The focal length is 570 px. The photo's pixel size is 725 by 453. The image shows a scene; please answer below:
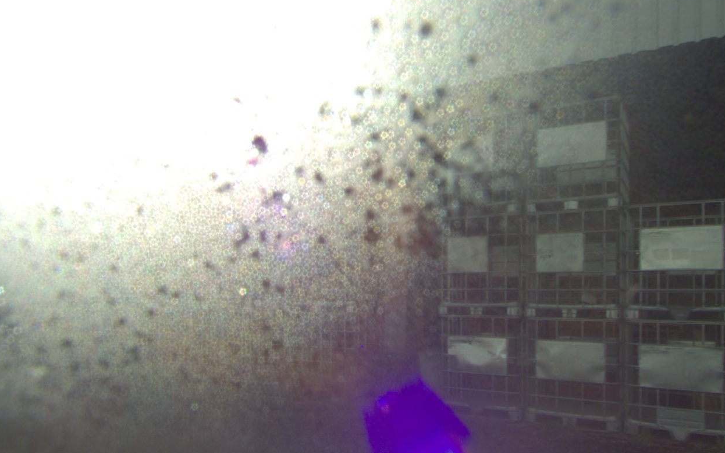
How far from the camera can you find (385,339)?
23.4 feet

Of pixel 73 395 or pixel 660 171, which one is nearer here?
pixel 73 395

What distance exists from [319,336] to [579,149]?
198 inches

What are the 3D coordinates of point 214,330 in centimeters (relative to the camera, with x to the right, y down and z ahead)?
(-278, 187, 1044)

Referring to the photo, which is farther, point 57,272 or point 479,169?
point 57,272

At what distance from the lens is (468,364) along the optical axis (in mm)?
6683

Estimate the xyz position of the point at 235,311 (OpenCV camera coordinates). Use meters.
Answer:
(-1.91, 1.24, 8.44)

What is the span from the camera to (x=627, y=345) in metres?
7.51

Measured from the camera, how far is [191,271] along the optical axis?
390 inches

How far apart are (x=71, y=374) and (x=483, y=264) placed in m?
7.46

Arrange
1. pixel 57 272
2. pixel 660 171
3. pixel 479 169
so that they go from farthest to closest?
pixel 660 171, pixel 57 272, pixel 479 169

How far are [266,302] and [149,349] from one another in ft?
11.8

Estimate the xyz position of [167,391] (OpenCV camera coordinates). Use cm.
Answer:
(-295, 240, 830)

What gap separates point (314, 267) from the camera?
8809mm

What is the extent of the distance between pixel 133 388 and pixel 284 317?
107 inches

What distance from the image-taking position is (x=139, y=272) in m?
10.4

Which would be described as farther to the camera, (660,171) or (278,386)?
(660,171)

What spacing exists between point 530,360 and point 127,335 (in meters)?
6.70

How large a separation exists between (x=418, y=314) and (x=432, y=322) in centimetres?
159

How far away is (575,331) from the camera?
763cm

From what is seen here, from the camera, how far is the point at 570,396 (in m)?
7.41

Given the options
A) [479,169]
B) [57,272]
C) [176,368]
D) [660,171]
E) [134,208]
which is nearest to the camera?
[479,169]

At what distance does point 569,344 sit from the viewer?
7398 mm
